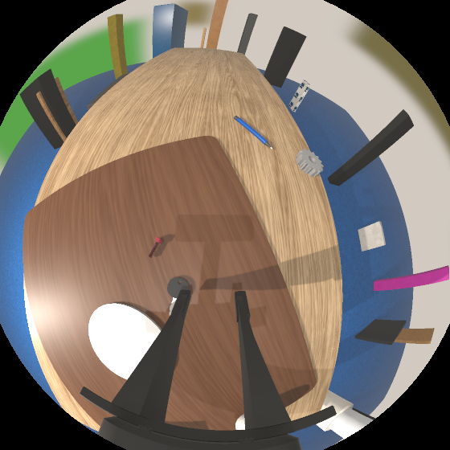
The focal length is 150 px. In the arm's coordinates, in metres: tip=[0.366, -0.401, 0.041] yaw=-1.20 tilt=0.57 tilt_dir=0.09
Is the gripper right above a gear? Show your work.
Gear: at (307, 164)
Going straight down, the gripper lands at: (210, 292)
Offset right in the picture ≈ 0.140 m
Offset up in the picture ≈ 0.171 m
Picture right, in the arm's axes = (cos(yaw), sin(yaw)) = (cos(-1.20), sin(-1.20)) = (0.362, -0.932)
Picture up, in the arm's axes = (-sin(yaw), cos(yaw)) = (0.932, 0.362)
Move = offset right × picture right + offset up × picture up = 0.140 × (0.362, -0.932) + 0.171 × (0.932, 0.362) = (0.210, -0.069) m
Goal = tip + move = (0.366, -0.401) + (0.210, -0.069) = (0.576, -0.470) m
Length of the move = √(0.210² + (-0.069)²) = 0.221 m
Lined up (within 0.02 m)? 0.221 ≥ 0.02, so no
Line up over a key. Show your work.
Key: at (175, 288)
Going straight down, the gripper lands at: (210, 292)
Offset right in the picture ≈ -0.033 m
Offset up in the picture ≈ 0.002 m
Picture right, in the arm's axes = (cos(yaw), sin(yaw)) = (cos(-1.20), sin(-1.20)) = (0.362, -0.932)
Picture up, in the arm's axes = (-sin(yaw), cos(yaw)) = (0.932, 0.362)
Move = offset right × picture right + offset up × picture up = -0.033 × (0.362, -0.932) + 0.002 × (0.932, 0.362) = (-0.010, 0.031) m
Goal = tip + move = (0.366, -0.401) + (-0.010, 0.031) = (0.356, -0.370) m
Length of the move = √((-0.010)² + 0.031²) = 0.033 m
Lined up already (within 0.02 m)? 0.033 ≥ 0.02, so no
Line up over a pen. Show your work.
Pen: at (252, 131)
Going straight down, the gripper lands at: (210, 292)
Offset right in the picture ≈ 0.058 m
Offset up in the picture ≈ 0.230 m
Picture right, in the arm's axes = (cos(yaw), sin(yaw)) = (cos(-1.20), sin(-1.20)) = (0.362, -0.932)
Picture up, in the arm's axes = (-sin(yaw), cos(yaw)) = (0.932, 0.362)
Move = offset right × picture right + offset up × picture up = 0.058 × (0.362, -0.932) + 0.230 × (0.932, 0.362) = (0.235, 0.029) m
Goal = tip + move = (0.366, -0.401) + (0.235, 0.029) = (0.601, -0.372) m
Length of the move = √(0.235² + 0.029²) = 0.237 m
Lined up already (within 0.02 m)? 0.237 ≥ 0.02, so no
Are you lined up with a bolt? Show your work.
Bolt: at (155, 246)
Going straight down, the gripper lands at: (210, 292)
Offset right in the picture ≈ -0.055 m
Offset up in the picture ≈ 0.042 m
Picture right, in the arm's axes = (cos(yaw), sin(yaw)) = (cos(-1.20), sin(-1.20)) = (0.362, -0.932)
Picture up, in the arm's axes = (-sin(yaw), cos(yaw)) = (0.932, 0.362)
Move = offset right × picture right + offset up × picture up = -0.055 × (0.362, -0.932) + 0.042 × (0.932, 0.362) = (0.019, 0.066) m
Goal = tip + move = (0.366, -0.401) + (0.019, 0.066) = (0.385, -0.335) m
Length of the move = √(0.019² + 0.066²) = 0.069 m
Lined up (within 0.02 m)? 0.069 ≥ 0.02, so no
